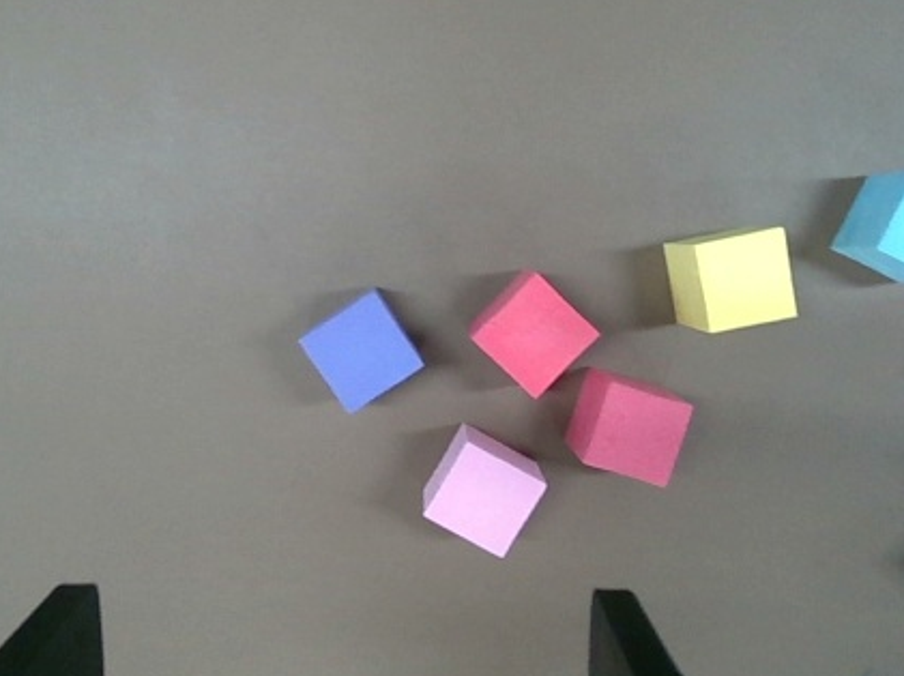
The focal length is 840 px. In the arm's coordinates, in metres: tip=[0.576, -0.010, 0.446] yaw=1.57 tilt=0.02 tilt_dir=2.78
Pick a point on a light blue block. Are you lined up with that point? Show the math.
Light blue block: pixel (359, 350)
Where the gripper would land: (378, 377)
Gap right in the image: about -0.012 m
Gap up in the image: about 0.019 m
Image right, in the arm's axes = (cos(yaw), sin(yaw)) = (cos(1.57), sin(1.57)) = (0.001, 1.000)
Image up, in the arm's axes = (-sin(yaw), cos(yaw)) = (-1.000, 0.001)
Move = gap right * image right + gap up * image up = -0.012 * (0.001, 1.000) + 0.019 * (-1.000, 0.001) = (-0.019, -0.012) m
Goal = tip + move = (0.576, -0.010) + (-0.019, -0.012) = (0.557, -0.022) m
Length of the move = sqrt((-0.019)^2 + (-0.012)^2) = 0.022 m
Lined up (within 0.02 m)? 0.022 >= 0.02, so no
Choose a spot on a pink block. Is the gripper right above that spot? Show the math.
Pink block: pixel (484, 490)
Where the gripper would land: (378, 377)
Gap right in the image: about 0.070 m
Gap up in the image: about -0.079 m
Image right, in the arm's axes = (cos(yaw), sin(yaw)) = (cos(1.57), sin(1.57)) = (0.001, 1.000)
Image up, in the arm's axes = (-sin(yaw), cos(yaw)) = (-1.000, 0.001)
Move = gap right * image right + gap up * image up = 0.070 * (0.001, 1.000) + (-0.079) * (-1.000, 0.001) = (0.079, 0.070) m
Goal = tip + move = (0.576, -0.010) + (0.079, 0.070) = (0.655, 0.060) m
Length of the move = sqrt(0.079^2 + 0.070^2) = 0.106 m
Lined up (within 0.02 m)? 0.106 >= 0.02, so no
